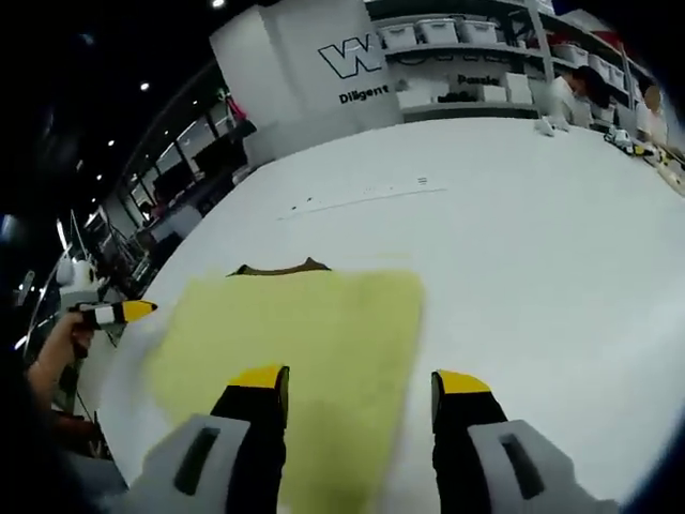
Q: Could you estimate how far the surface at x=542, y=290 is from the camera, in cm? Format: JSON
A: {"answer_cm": 14.4}
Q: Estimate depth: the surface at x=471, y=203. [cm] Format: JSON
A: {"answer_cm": 25.5}
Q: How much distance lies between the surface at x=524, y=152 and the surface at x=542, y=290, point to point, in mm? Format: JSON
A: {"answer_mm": 382}
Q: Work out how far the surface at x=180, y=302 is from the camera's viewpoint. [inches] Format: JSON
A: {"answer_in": 12.0}
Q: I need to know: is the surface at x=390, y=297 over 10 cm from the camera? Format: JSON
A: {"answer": true}
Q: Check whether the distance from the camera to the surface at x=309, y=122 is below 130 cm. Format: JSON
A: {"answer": false}
